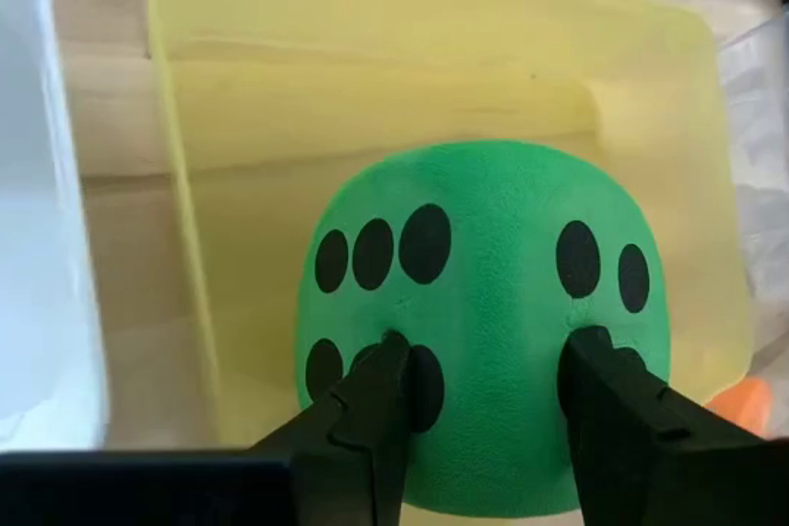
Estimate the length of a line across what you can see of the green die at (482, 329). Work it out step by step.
True size ~ 9.3 cm
Endpoints: (298, 329), (667, 329)
Size in pixels = 667 - 298 = 369 px
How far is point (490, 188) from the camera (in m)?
0.096
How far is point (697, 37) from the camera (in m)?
0.241
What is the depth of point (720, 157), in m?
0.240
